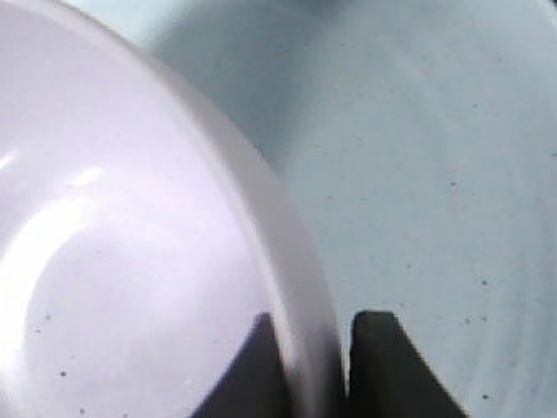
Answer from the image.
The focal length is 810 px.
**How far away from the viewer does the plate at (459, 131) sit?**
Around 0.195 metres

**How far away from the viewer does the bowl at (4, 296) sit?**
Around 0.172 metres

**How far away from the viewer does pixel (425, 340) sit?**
Around 0.105 metres

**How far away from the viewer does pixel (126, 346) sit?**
Around 0.167 metres

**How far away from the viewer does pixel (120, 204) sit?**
Around 0.165 metres

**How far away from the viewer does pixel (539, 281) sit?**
Around 0.188 metres

